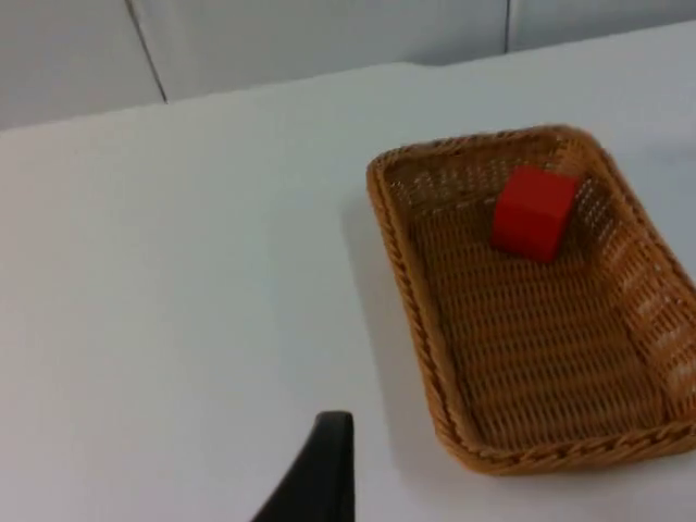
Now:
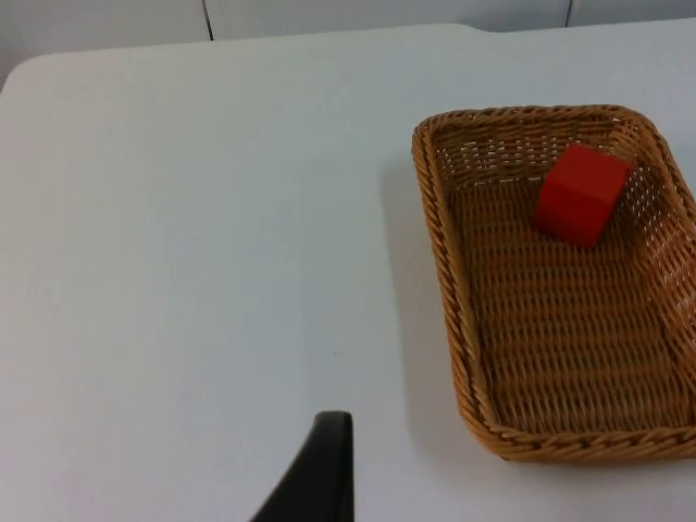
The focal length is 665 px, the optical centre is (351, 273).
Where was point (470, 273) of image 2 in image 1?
[437, 299]
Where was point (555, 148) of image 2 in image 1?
[505, 170]
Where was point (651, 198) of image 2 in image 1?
[602, 208]
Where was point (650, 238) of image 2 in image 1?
[606, 247]
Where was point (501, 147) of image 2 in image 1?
[454, 174]
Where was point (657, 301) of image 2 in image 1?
[620, 307]
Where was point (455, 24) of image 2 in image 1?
[399, 63]
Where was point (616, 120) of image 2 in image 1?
[559, 139]
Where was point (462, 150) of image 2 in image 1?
[417, 181]
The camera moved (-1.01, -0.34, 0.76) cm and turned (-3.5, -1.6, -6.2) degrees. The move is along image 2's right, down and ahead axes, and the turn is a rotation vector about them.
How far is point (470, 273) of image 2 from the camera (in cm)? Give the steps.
In image 1: (437, 299)
Lens distortion: small
Without the rotation = (437, 299) rotated by (3.5, 1.6, 6.2) degrees = (455, 269)
Shift in x = 455 - 470 = -15 px
Pixels from centre = 455 - 351 = 104 px
Depth = (focal length × move right - pixels from centre × move ahead) / shift = (665 × (-1.01) - 104 × 0.76) / (-15) = (-671.65 - 79.04) / (-15) = -750.69 / (-15) = 50.0 cm
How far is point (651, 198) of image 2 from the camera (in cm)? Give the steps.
In image 1: (602, 208)
Lens distortion: small
Without the rotation = (602, 208) rotated by (3.5, 1.6, 6.2) degrees = (633, 195)
Shift in x = 633 - 651 = -18 px
Pixels from centre = 633 - 351 = 282 px
Depth = (focal length × move right - pixels from centre × move ahead) / shift = (665 × (-1.01) - 282 × 0.76) / (-18) = (-671.65 - 214.32) / (-18) = -885.97 / (-18) = 49.2 cm
